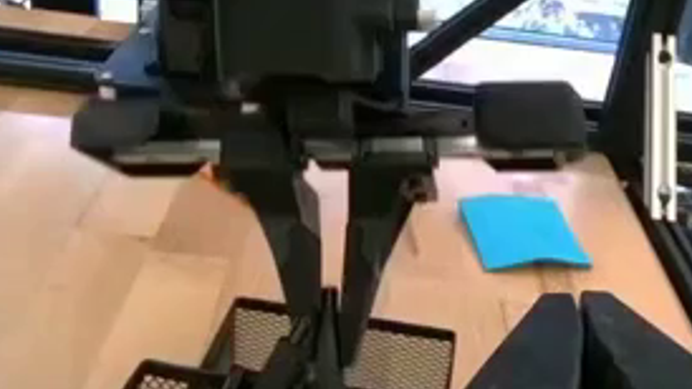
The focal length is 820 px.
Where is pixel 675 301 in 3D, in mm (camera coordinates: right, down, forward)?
(214, 70, 507)

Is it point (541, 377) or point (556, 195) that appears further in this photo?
point (556, 195)

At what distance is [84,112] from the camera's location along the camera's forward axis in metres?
0.316

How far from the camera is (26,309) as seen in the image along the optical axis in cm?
45.1

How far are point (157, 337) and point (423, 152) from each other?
0.676ft

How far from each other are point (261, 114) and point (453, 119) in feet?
0.232

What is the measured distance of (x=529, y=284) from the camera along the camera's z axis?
0.507 meters

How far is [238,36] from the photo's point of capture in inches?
10.30

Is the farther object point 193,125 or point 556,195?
point 556,195

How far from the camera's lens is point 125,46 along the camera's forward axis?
2.321 ft

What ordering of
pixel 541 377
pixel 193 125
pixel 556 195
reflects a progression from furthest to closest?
pixel 556 195 → pixel 193 125 → pixel 541 377

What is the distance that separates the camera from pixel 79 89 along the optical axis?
677mm

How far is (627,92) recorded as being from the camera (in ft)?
2.133

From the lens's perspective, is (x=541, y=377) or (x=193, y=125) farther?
(x=193, y=125)

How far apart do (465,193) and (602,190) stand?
4.58 inches

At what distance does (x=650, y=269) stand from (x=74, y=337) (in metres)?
0.357

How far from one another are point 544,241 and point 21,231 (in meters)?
0.320

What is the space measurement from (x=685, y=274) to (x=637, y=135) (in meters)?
0.160

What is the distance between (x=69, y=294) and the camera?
0.464 meters

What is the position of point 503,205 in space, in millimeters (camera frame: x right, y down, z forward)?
(113, 8, 571)

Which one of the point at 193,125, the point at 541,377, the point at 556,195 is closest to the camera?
the point at 541,377

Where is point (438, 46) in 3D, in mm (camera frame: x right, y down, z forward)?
(76, -119, 654)

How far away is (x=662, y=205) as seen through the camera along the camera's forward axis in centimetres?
59.3
